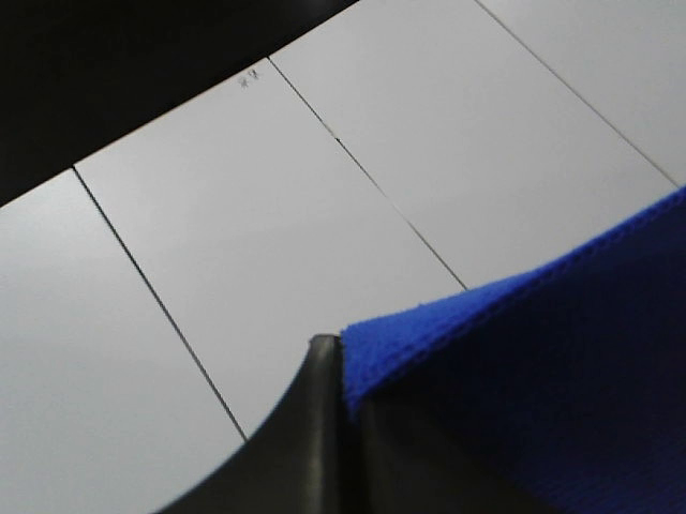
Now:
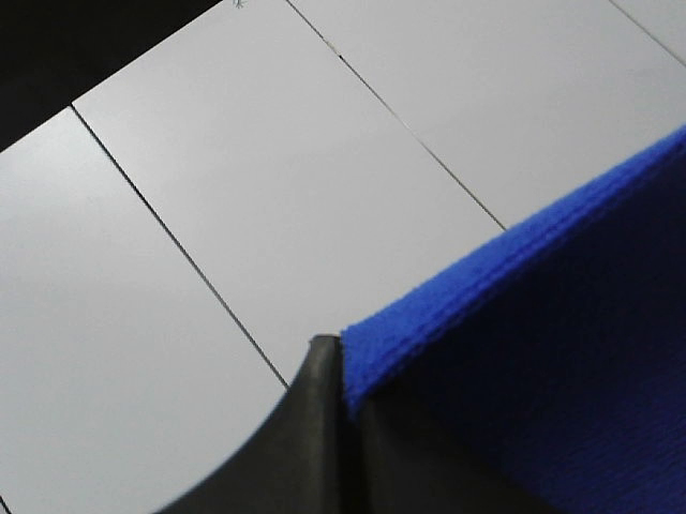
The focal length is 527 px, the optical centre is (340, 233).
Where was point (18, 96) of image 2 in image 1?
[19, 153]
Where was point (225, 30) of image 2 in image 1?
[230, 109]
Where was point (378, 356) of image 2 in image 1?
on the gripper
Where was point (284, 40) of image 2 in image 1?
[285, 121]
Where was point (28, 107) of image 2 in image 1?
[27, 164]
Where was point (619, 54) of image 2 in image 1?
[598, 154]
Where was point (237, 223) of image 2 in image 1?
[226, 292]
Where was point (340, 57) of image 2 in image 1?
[337, 140]
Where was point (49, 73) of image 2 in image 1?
[53, 133]
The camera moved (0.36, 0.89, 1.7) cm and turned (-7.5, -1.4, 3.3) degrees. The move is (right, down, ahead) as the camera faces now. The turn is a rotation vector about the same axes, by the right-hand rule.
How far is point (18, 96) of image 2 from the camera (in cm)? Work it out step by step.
Match in image 1: (19, 153)
Lens distortion: small
Without the rotation = (19, 153) rotated by (7.5, 1.4, -3.3) degrees = (22, 101)
Parallax in y = 101 - 96 = 5 px, too small to triangulate
Depth: about 187.3 cm
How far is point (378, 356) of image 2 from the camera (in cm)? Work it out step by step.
Match in image 1: it moves with the camera, so can't triangulate
Depth: about 10.0 cm
